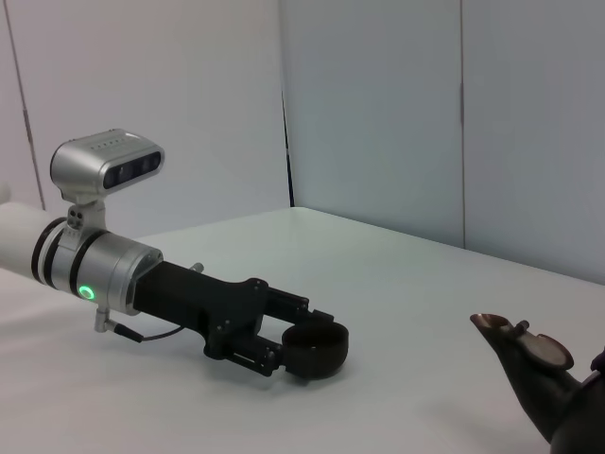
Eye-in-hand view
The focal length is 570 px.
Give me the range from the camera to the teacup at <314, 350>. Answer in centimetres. Roughly 41.2 cm.
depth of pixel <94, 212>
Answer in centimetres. Close to 43.9 cm.
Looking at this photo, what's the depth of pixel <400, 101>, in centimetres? Pixel <400, 101> sits about 75.1 cm away.
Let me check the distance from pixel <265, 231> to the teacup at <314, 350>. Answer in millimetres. Close to 470 mm.
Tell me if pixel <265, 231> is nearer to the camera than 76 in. Yes
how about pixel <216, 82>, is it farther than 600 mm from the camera Yes
